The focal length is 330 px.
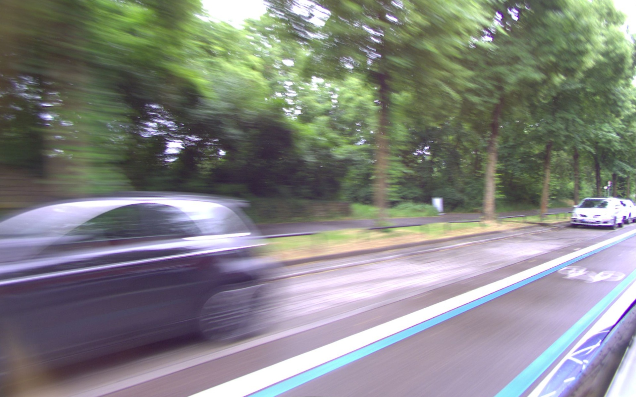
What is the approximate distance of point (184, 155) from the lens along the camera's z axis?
12608 mm

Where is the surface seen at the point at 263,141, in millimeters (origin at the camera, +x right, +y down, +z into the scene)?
(-1943, -1980, 12786)

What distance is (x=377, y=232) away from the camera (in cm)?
991

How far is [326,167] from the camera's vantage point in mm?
16538

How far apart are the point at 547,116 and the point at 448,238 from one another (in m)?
12.7

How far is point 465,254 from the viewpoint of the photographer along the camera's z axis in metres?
8.57

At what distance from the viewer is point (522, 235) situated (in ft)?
42.0

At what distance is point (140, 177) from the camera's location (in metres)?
12.0

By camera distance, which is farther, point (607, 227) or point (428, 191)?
point (428, 191)

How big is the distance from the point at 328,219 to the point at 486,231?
6354 mm

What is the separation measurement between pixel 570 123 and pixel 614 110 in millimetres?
2869

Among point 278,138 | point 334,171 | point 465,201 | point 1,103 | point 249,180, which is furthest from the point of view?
point 465,201

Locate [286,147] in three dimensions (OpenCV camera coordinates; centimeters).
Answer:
(-108, -185, 1319)

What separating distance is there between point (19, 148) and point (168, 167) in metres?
4.22

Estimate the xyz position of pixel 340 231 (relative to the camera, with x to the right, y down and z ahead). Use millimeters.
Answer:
(832, 1096, 10191)

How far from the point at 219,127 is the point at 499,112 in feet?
41.6

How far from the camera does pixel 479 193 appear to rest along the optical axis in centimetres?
2824

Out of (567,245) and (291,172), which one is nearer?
(567,245)

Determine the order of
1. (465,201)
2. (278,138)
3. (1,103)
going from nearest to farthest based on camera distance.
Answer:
(1,103), (278,138), (465,201)

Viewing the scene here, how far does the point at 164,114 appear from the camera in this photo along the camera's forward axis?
11.1m

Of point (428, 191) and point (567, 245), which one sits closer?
point (567, 245)

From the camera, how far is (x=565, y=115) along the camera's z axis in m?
18.3

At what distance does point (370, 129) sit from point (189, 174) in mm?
6823
